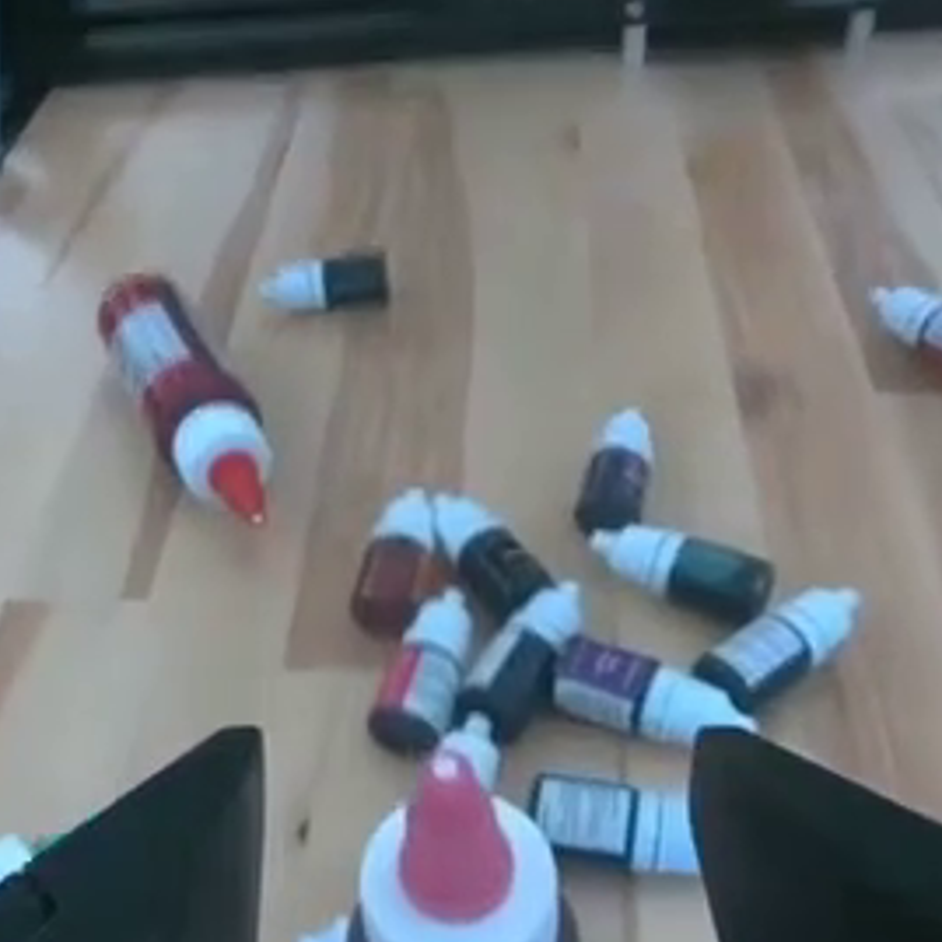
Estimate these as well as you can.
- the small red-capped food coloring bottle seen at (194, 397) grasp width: 0.029 m
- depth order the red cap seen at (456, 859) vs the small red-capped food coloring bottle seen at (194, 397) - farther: The small red-capped food coloring bottle
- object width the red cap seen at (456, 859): 0.013 m
